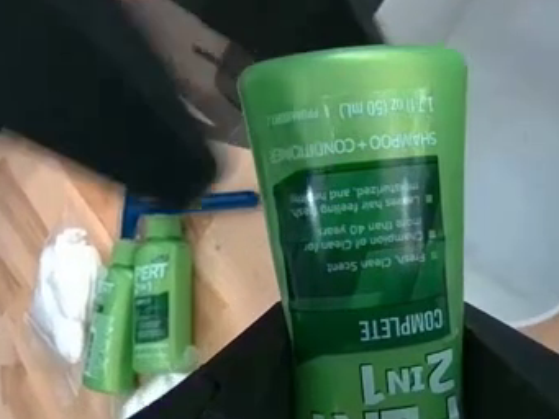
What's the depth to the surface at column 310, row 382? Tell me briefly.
The camera is 8.4 centimeters from the surface at column 310, row 382.
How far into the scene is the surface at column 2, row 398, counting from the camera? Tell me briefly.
Its depth is about 44.8 centimeters.
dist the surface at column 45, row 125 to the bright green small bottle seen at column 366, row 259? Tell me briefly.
Just about 4.6 centimeters.
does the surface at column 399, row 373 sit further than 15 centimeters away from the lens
nope
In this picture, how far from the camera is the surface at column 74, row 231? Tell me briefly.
41.7 centimeters.
